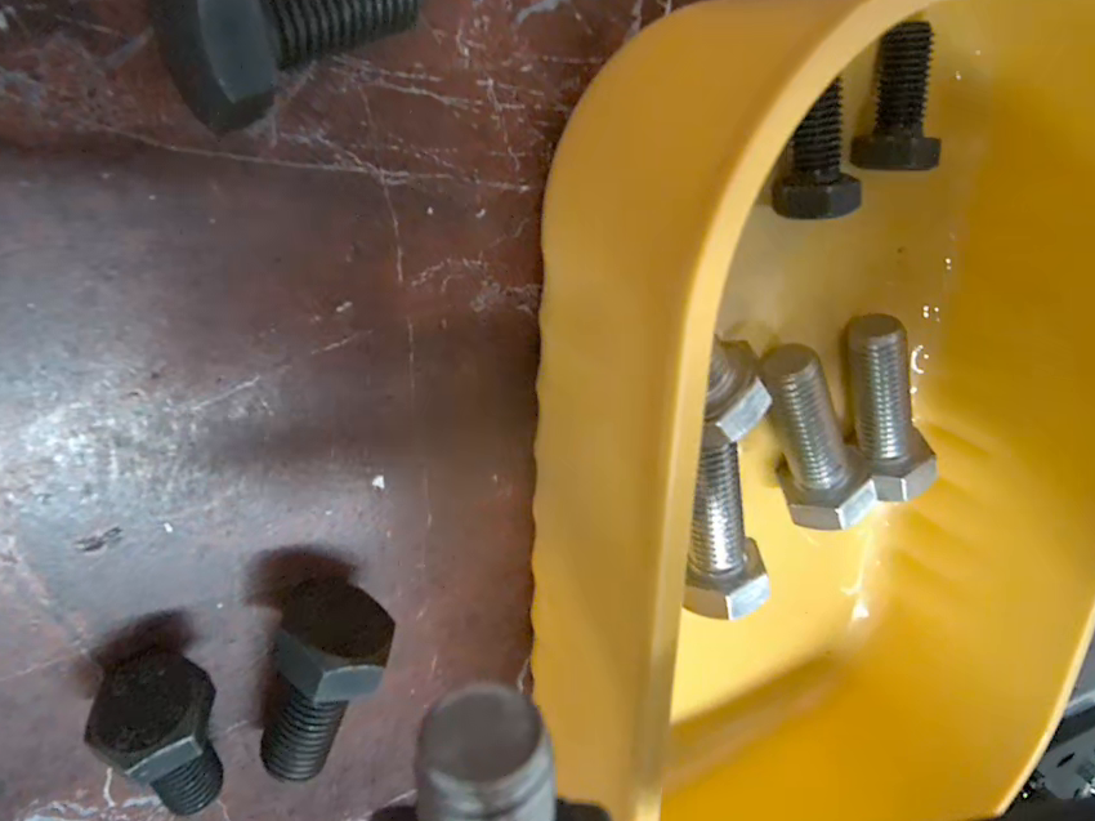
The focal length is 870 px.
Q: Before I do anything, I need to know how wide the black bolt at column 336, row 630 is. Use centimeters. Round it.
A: 2
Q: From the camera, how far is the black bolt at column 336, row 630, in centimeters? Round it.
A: 18
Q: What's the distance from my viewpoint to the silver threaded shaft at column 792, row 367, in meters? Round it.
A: 0.22
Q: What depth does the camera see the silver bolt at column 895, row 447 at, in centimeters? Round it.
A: 25
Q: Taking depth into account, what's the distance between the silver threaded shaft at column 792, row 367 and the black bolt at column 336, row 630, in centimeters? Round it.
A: 13
